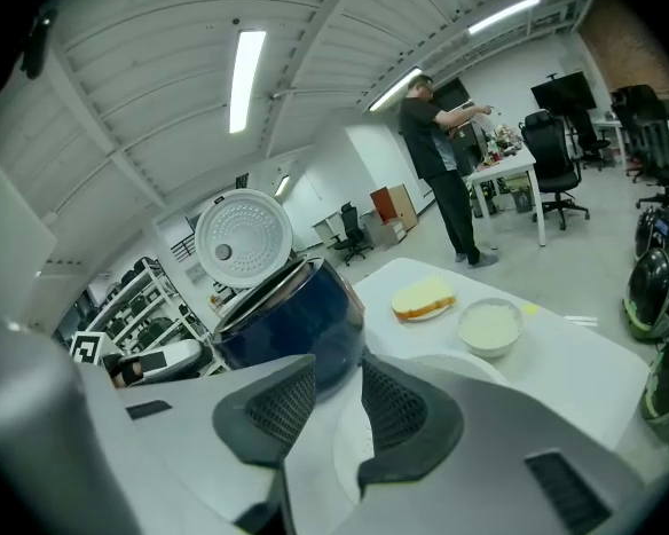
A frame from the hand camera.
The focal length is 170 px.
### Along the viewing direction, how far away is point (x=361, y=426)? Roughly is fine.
19 centimeters

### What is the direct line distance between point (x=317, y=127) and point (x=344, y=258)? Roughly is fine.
284 centimeters

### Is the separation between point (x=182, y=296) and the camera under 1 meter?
no

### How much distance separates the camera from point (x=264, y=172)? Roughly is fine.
376 centimeters

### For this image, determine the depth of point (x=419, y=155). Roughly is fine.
112 centimeters

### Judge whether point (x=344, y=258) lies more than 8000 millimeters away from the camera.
no

